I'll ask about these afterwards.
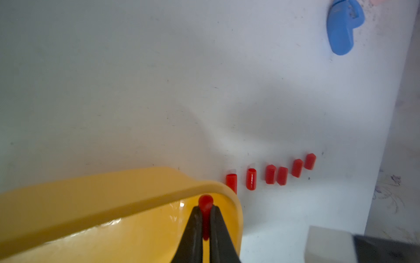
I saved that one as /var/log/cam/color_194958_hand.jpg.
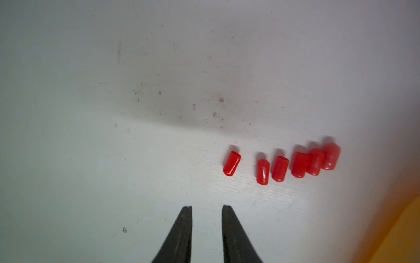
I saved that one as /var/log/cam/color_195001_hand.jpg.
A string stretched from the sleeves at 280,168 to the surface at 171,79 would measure 13.3cm.
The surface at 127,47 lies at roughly 14.2cm from the camera.
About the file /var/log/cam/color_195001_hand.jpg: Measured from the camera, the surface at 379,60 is 12.2cm away.
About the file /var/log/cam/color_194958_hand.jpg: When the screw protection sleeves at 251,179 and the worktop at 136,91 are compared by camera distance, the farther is the screw protection sleeves.
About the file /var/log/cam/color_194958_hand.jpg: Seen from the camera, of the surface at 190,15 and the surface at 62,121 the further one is the surface at 190,15.
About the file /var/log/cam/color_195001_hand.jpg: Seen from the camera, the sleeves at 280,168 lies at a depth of 14.2cm.
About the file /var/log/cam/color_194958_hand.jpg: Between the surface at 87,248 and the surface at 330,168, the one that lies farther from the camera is the surface at 330,168.
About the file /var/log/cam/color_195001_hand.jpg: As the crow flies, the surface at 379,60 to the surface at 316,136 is 7.5cm.
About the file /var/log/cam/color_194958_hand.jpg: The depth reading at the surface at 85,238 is 11.6cm.
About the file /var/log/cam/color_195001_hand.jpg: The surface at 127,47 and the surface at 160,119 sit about 7.2cm from each other.
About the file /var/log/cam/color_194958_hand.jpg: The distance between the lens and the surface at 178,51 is 12.9cm.
